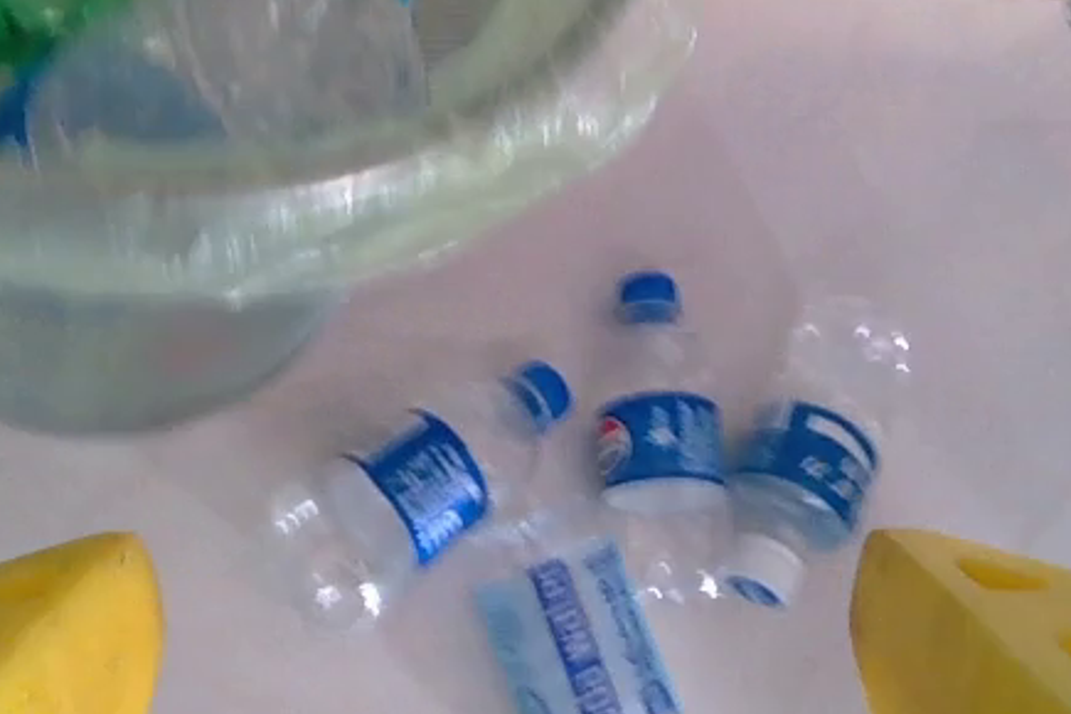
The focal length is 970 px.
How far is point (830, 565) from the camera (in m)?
0.496
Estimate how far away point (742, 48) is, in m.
0.639
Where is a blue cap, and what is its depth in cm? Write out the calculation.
Position in the image: (540, 385)
Edges: (524, 364), (561, 419)
Size in pixels = √((561 - 524)² + (419 - 364)²) = 66 px
Actual size ≈ 3.1 cm
Distance from the camera = focal length × actual size / size in pixels = 970 × 3.1 / 66 = 45.6 cm
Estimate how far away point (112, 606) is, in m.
0.084
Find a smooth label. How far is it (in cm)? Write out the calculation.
Position in the image: (653, 434)
Edges: (599, 440), (719, 437)
Size in pixels = √((719 - 599)² + (440 - 437)²) = 120 px
Actual size ≈ 5.5 cm
Distance from the camera = focal length × actual size / size in pixels = 970 × 5.5 / 120 = 44.5 cm
